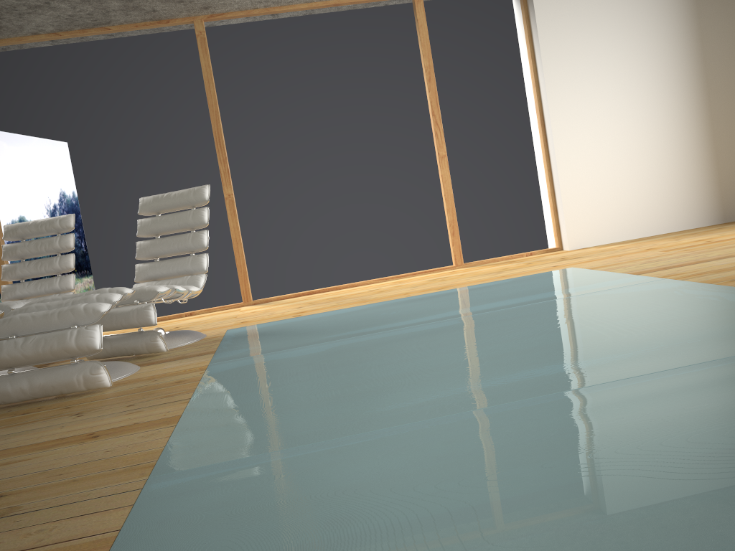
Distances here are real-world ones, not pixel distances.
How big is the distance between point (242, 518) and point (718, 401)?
1152mm

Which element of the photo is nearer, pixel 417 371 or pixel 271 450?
pixel 271 450

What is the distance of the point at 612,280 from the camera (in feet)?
11.9

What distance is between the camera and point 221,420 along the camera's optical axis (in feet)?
6.81

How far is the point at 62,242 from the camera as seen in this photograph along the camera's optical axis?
474 centimetres

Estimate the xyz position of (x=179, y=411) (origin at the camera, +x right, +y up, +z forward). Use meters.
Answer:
(-0.67, -0.56, 2.29)

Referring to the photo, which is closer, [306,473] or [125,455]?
[306,473]

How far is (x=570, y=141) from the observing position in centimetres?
562

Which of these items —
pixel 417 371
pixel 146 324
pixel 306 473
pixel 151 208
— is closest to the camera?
pixel 306 473

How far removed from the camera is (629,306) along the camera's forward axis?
2.83 m

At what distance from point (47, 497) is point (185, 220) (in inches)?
107

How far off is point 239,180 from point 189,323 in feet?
4.25

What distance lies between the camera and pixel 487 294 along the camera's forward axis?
12.7 feet

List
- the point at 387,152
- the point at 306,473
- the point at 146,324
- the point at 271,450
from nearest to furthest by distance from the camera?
1. the point at 306,473
2. the point at 271,450
3. the point at 146,324
4. the point at 387,152

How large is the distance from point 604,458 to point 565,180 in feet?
15.1

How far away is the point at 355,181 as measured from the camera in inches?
217

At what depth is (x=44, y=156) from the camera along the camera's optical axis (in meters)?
5.17

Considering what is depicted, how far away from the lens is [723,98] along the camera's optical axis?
19.0 ft

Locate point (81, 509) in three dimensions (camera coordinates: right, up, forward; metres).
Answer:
(-0.68, -0.61, 1.52)

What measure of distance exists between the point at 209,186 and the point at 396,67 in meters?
2.17

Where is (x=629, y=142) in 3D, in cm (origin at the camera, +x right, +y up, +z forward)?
(234, 102, 569)

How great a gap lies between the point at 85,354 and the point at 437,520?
215cm

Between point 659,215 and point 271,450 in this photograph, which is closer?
point 271,450
